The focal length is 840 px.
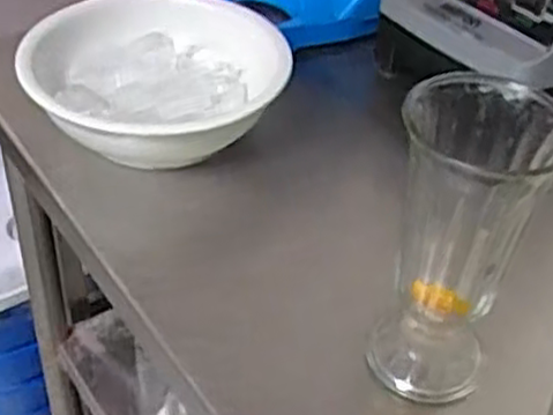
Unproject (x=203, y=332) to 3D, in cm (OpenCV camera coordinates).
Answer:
(-4.7, 8.1, 55.2)

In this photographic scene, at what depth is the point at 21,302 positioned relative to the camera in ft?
3.560

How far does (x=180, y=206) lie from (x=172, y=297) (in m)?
0.092

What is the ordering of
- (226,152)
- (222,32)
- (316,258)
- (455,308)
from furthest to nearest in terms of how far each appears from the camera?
(222,32) > (226,152) > (316,258) > (455,308)

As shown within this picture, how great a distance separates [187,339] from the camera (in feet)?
1.786

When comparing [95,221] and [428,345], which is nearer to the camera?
[428,345]

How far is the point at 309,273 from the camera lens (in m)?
0.569

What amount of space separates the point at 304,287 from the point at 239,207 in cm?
11.6

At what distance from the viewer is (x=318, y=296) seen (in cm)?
55.2

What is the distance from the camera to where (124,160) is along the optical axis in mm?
653

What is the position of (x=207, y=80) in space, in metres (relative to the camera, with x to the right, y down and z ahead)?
(-0.055, -0.101, 0.667)

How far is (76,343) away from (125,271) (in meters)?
0.462

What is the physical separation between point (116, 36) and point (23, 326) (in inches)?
21.51

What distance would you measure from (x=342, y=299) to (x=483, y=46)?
0.285 metres

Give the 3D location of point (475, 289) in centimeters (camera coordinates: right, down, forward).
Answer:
(10.9, 4.5, 46.0)

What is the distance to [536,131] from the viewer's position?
16.87 inches

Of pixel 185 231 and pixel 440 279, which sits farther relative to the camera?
pixel 185 231

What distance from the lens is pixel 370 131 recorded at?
749 mm

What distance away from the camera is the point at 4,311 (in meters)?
1.101

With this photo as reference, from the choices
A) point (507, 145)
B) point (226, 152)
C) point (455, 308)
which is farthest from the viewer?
point (226, 152)

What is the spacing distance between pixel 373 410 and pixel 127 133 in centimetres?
25.8

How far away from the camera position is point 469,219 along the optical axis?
0.429 metres

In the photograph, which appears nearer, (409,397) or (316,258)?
(409,397)
